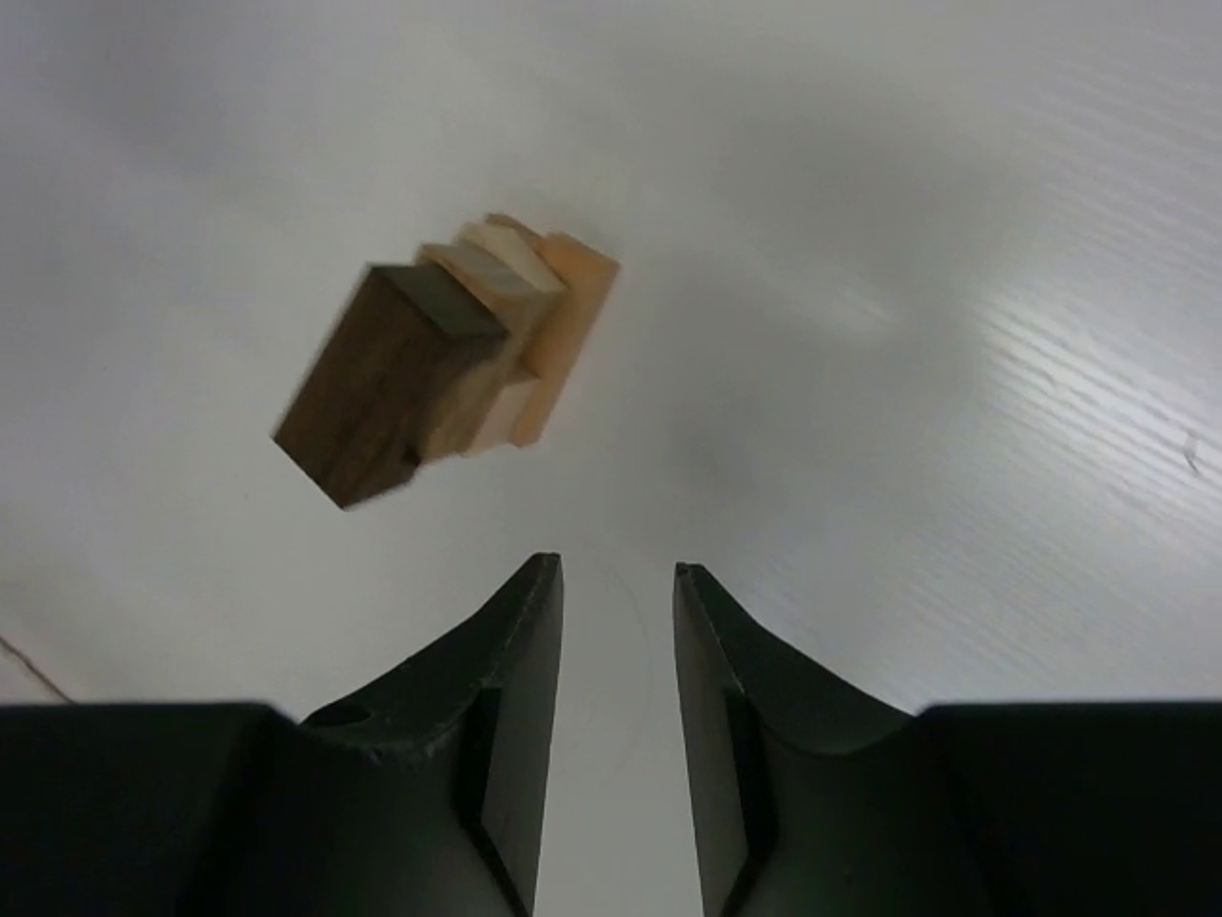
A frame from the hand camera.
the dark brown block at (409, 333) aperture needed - 3.2 cm
